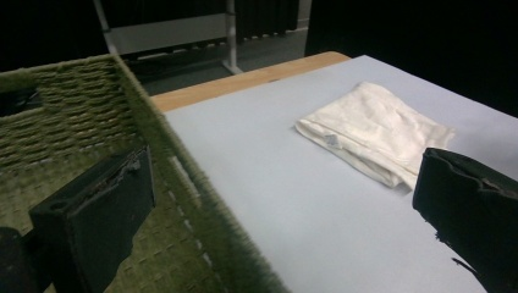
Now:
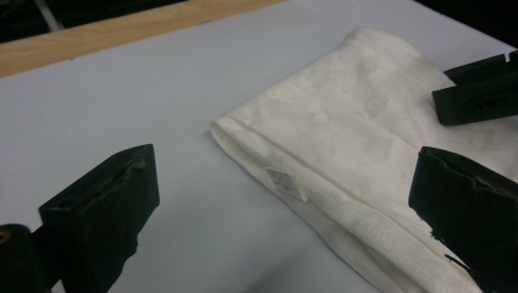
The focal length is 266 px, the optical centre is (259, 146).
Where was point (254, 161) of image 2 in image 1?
[317, 136]
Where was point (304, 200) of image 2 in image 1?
[341, 148]
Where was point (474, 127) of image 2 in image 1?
[414, 121]
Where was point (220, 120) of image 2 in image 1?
[300, 119]
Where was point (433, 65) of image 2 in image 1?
[396, 97]
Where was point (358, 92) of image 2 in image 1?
[361, 108]
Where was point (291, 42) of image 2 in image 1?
[325, 89]
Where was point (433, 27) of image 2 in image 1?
[406, 81]
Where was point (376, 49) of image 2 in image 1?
[369, 90]
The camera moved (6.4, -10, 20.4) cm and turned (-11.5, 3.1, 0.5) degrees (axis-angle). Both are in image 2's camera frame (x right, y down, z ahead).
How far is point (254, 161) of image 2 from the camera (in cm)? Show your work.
Same point in image 1: (317, 136)
Lens distortion: small
Corrected for the turn = (317, 136) rotated by (11.5, -3.1, -0.5) degrees = (303, 81)
Shift in y = 81 - 161 = -80 px
Pixels from centre = 81 - 146 = -65 px
Depth = (focal length * move down - pixels from centre * move ahead) / shift = (266 * (-10) - (-65) * 20.4) / (-80) = (-2660 - (-1326)) / (-80) = -1334 / (-80) = 16.7 cm
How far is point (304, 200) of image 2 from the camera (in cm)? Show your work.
Same point in image 1: (341, 148)
Lens distortion: small
Corrected for the turn = (341, 148) rotated by (11.5, -3.1, -0.5) degrees = (327, 94)
Shift in y = 94 - 200 = -106 px
Pixels from centre = 94 - 146 = -52 px
Depth = (focal length * move down - pixels from centre * move ahead) / shift = (266 * (-10) - (-52) * 20.4) / (-106) = (-2660 - (-1060.8)) / (-106) = -1599.2 / (-106) = 15.1 cm
